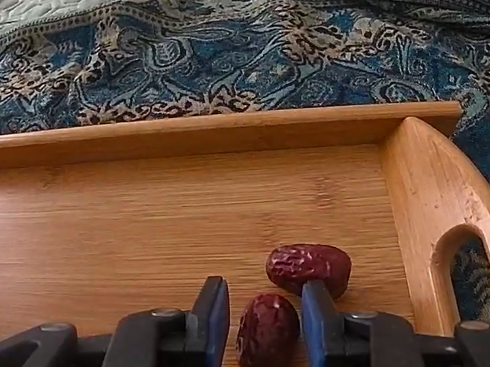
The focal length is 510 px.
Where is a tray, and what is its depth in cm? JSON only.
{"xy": [426, 174], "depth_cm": 20.7}
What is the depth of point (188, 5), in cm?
41.2
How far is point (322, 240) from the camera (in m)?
0.21
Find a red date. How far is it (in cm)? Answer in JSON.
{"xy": [267, 337], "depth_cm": 15.9}
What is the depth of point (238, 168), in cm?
24.5
